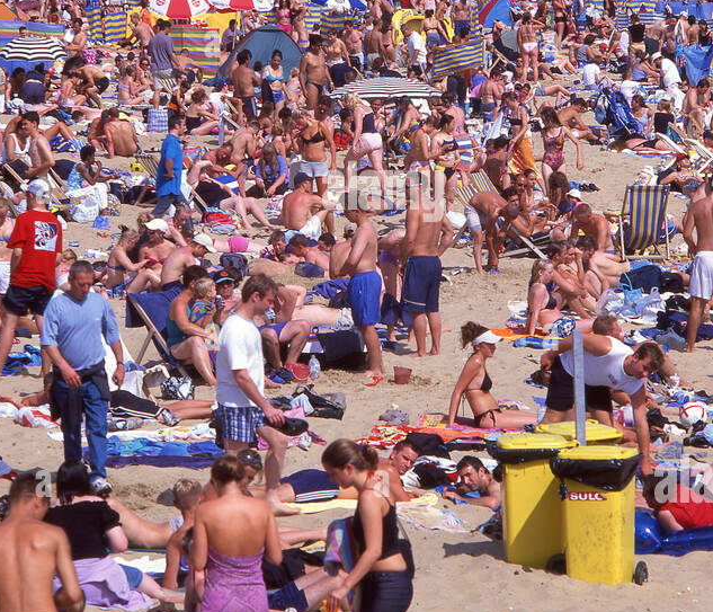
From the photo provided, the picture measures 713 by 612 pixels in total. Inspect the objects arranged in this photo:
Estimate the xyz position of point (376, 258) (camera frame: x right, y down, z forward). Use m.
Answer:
(0.13, -0.30, 10.18)

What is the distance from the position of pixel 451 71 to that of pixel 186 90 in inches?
134

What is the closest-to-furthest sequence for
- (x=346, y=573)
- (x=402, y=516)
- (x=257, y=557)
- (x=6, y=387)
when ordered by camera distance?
1. (x=257, y=557)
2. (x=346, y=573)
3. (x=402, y=516)
4. (x=6, y=387)

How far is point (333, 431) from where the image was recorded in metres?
9.11

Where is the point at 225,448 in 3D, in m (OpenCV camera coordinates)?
(-0.62, 0.67, 7.61)

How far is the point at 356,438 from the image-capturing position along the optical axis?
888 centimetres

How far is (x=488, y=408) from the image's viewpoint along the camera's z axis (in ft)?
29.4

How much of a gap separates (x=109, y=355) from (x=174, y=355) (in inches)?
27.8

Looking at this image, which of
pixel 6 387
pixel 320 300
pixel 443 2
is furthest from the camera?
pixel 443 2

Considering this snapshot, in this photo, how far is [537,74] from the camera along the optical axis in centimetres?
2237

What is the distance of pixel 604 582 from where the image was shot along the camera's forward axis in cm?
701

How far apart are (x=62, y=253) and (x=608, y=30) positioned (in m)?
15.6

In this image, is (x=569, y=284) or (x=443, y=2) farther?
(x=443, y=2)

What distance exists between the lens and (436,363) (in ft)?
34.1

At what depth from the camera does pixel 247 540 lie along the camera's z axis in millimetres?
5317

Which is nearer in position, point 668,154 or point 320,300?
point 320,300

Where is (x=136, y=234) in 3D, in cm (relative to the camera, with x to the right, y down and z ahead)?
(-152, -49, 1114)

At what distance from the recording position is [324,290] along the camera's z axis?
11447mm

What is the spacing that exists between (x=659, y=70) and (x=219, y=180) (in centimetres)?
903

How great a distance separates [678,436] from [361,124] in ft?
26.6

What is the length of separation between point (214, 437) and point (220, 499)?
3.33 m

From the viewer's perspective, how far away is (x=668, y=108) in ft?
62.3
